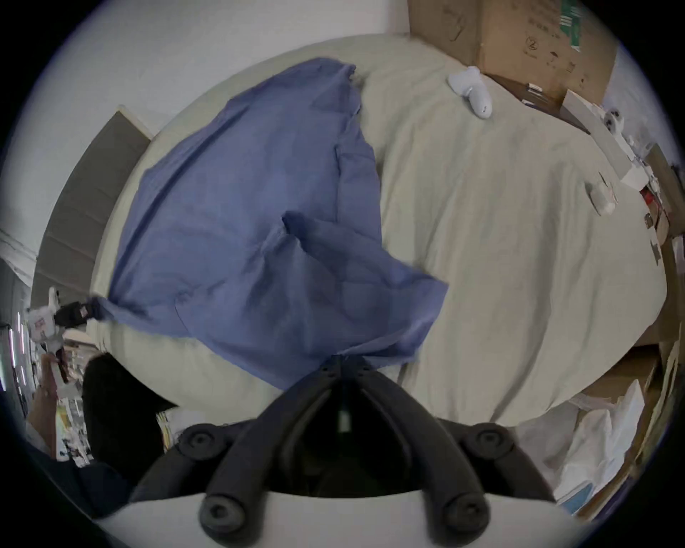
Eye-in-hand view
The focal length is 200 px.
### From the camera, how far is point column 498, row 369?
About 10.8 cm from the camera.

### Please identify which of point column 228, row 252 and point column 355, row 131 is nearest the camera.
Point column 228, row 252 is closest.

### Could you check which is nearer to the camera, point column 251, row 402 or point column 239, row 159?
Pretty sure it's point column 251, row 402.

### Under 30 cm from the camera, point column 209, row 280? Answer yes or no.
Yes.

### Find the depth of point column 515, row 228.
Somewhere near 13.5 cm.

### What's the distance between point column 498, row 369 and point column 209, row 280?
Somewhere around 24.5 cm.

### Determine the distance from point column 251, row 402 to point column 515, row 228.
Straight line: 28.3 cm.

